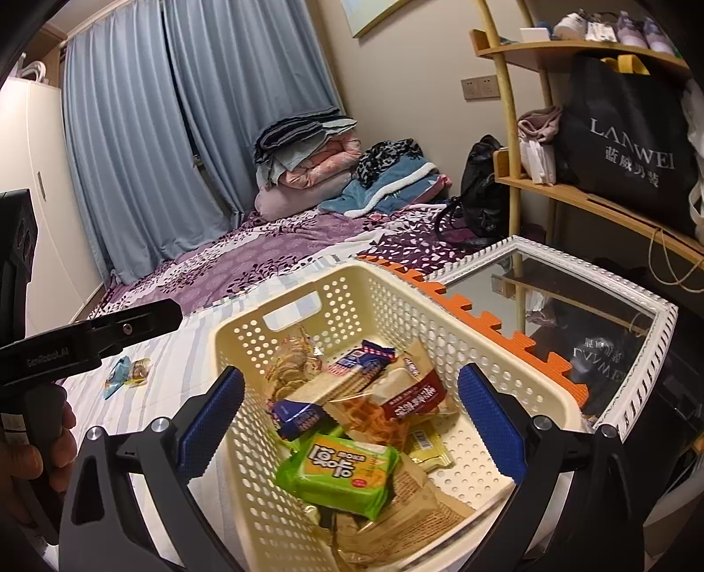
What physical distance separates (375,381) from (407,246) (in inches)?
24.97

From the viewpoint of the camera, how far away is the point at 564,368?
0.220m

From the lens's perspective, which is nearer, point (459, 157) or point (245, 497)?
point (245, 497)

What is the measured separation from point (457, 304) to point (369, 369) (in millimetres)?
210

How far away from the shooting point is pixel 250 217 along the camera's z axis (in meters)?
1.525

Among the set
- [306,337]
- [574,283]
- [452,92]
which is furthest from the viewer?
[452,92]

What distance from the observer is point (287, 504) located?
15.4cm

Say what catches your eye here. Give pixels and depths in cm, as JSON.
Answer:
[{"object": "green pack", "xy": [339, 471], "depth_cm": 14.8}, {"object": "basket", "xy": [395, 299], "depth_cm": 26.3}, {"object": "orange foam mat", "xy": [484, 320], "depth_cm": 32.6}]

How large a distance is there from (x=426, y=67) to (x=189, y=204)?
1.446m

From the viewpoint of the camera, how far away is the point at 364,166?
46.14 inches

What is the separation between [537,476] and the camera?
43 millimetres

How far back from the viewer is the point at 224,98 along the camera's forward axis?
1.200m

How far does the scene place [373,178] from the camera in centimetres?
118.0

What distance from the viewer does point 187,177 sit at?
1.264 metres

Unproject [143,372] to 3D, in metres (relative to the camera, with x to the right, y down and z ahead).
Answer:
(-0.408, 0.160, 0.396)

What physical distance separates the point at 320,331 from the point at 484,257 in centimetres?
36.2

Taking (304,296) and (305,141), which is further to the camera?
(305,141)

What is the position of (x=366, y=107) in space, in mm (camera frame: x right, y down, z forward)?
(92, -1096, 1358)
